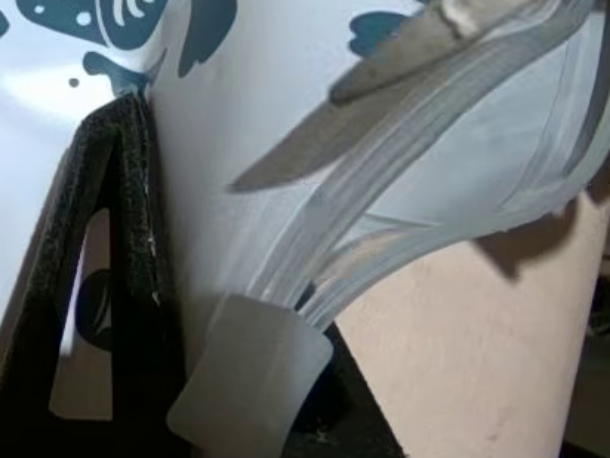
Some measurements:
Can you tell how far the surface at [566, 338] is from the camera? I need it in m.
Roughly 0.274 m
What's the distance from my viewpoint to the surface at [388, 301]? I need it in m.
Roughly 0.254 m
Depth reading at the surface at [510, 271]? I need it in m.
Roughly 0.270 m
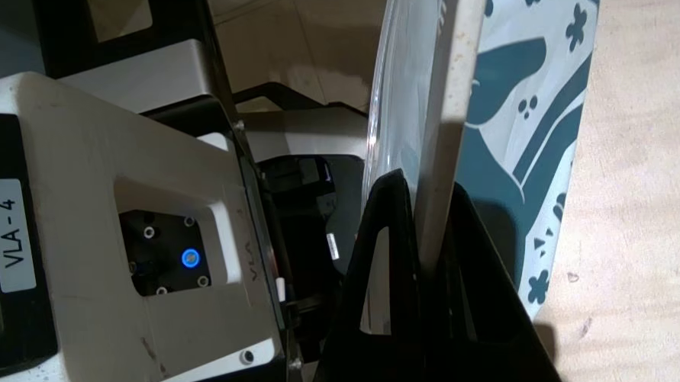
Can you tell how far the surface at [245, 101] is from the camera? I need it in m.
Roughly 0.863 m
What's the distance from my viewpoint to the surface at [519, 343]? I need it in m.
Roughly 0.078 m
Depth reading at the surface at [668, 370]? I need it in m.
Roughly 0.209 m
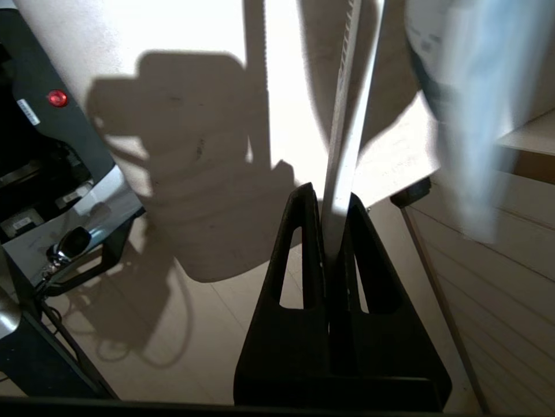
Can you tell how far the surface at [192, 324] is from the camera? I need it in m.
Roughly 1.078 m
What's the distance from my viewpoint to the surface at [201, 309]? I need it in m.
Roughly 1.072 m
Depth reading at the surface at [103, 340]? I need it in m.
Roughly 1.024 m
